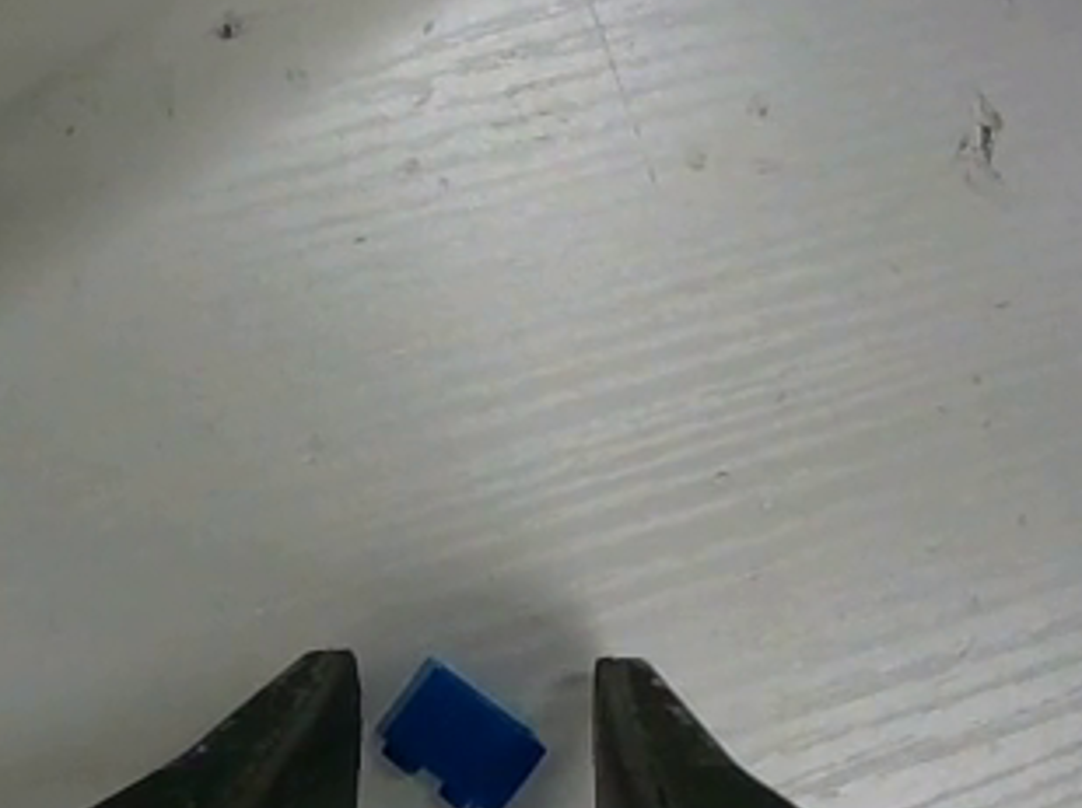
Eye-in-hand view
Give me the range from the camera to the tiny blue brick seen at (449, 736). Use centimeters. 15.0 centimeters
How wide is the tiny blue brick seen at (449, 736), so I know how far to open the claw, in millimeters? 11 millimeters
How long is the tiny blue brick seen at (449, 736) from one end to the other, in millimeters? 16 millimeters
